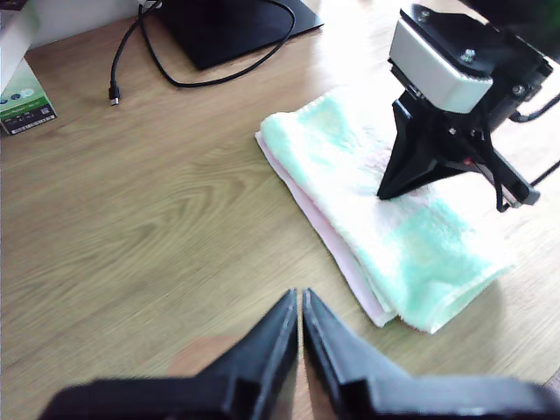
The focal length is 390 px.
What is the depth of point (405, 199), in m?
0.365
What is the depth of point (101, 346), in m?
0.291
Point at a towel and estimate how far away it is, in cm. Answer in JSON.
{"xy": [415, 262], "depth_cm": 32.9}
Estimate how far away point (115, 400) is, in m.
0.055
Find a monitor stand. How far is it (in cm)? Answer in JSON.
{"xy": [216, 31], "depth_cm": 50.0}
